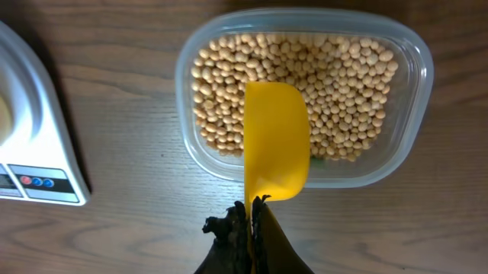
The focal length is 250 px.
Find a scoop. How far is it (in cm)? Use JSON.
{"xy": [277, 129], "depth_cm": 11.3}
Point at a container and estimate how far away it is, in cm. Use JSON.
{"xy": [332, 173], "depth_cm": 18.7}
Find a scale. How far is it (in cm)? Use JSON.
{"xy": [41, 178], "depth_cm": 28.1}
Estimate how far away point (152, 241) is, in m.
0.339
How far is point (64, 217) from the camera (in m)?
0.335
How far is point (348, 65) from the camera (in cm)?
16.6
